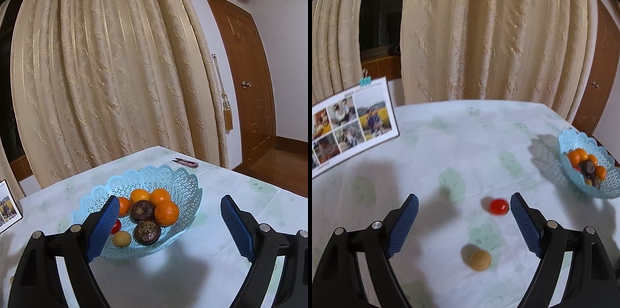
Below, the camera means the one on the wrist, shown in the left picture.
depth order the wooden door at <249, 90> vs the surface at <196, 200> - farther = the wooden door at <249, 90>
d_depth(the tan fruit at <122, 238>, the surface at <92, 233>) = 11.9 centimeters
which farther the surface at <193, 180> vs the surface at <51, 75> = the surface at <51, 75>
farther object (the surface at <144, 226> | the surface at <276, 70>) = the surface at <276, 70>
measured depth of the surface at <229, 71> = 111.4 centimeters
